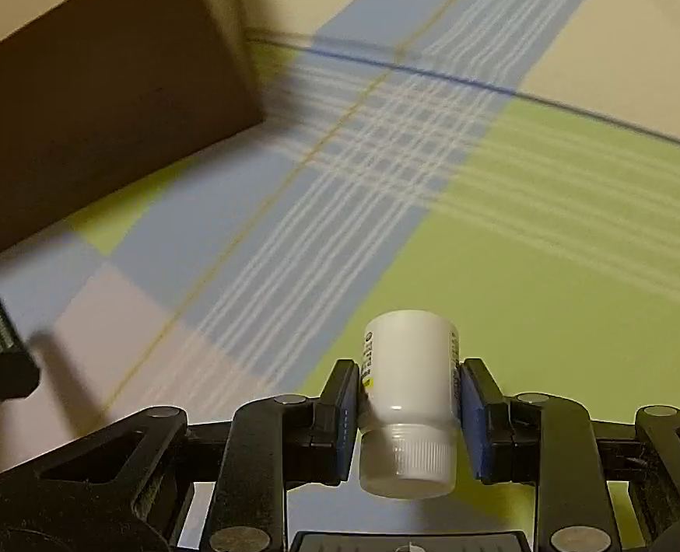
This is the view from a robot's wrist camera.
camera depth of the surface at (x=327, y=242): 0.253 m
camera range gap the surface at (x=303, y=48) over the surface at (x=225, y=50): 0.058 m
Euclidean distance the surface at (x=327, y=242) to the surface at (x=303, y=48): 0.153 m
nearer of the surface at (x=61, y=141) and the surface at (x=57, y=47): The surface at (x=57, y=47)
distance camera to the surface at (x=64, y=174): 0.313 m
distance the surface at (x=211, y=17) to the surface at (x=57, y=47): 0.083 m
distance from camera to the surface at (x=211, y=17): 0.266 m
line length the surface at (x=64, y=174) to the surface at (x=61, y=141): 0.022 m
